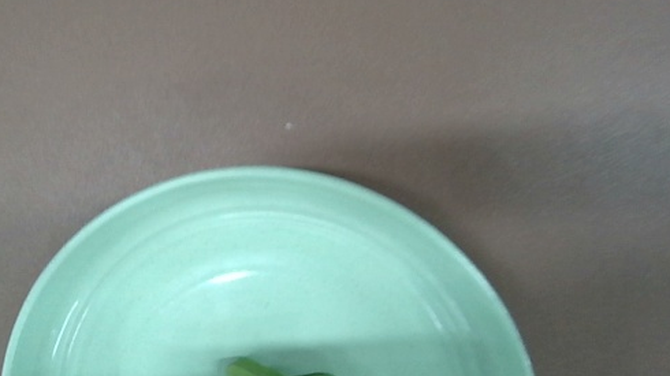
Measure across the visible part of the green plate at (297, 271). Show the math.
Physical span ≈ 19.3 cm
Edges: (3, 371), (531, 371)
Span in pixels = 531 - 3 = 528 px
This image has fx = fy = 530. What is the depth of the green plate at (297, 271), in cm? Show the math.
Depth = focal length × physical span / span in pixels = 530 × 19.3 / 528 = 19.4 cm
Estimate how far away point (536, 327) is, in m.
0.20
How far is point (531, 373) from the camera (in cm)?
17.9
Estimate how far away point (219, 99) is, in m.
0.21
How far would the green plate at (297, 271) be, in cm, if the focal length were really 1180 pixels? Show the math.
Depth = focal length × physical span / span in pixels = 1180 × 19.3 / 528 = 43.1 cm
